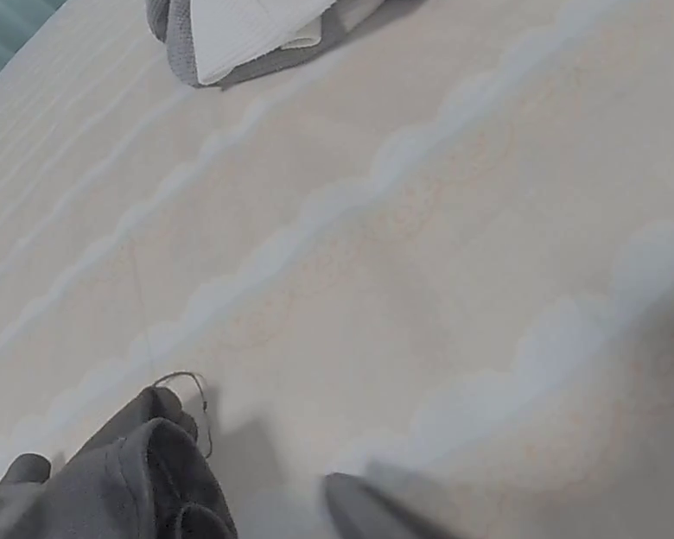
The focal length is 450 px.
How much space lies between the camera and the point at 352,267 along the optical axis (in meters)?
0.14

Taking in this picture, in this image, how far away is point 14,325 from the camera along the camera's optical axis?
21.2 centimetres

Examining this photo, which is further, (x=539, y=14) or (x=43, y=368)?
(x=43, y=368)

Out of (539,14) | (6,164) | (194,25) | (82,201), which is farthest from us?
(6,164)

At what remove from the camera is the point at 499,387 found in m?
0.11

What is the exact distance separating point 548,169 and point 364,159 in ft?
0.20

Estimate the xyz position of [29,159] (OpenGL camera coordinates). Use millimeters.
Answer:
(-278, 106, -342)

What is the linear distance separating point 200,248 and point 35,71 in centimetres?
65.9

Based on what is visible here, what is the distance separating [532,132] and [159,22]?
0.27 metres

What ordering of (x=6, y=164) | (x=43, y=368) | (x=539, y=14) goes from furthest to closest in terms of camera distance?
(x=6, y=164) > (x=43, y=368) > (x=539, y=14)

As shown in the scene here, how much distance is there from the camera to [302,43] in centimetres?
19.4

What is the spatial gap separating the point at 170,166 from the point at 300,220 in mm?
95

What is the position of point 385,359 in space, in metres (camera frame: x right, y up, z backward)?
(0.013, -0.023, -0.121)

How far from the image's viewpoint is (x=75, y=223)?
0.23 meters

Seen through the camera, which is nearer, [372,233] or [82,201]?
[372,233]

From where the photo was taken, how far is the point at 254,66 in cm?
20.8

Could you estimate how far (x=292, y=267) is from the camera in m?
0.15

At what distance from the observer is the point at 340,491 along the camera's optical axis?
3.92 inches

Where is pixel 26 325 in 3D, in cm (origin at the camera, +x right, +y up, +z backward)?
(-16.7, -3.3, -20.5)

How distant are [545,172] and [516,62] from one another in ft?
0.15

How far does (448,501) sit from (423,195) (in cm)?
8.4

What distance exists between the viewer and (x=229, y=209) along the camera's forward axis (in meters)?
0.17

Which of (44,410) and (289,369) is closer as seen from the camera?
(289,369)
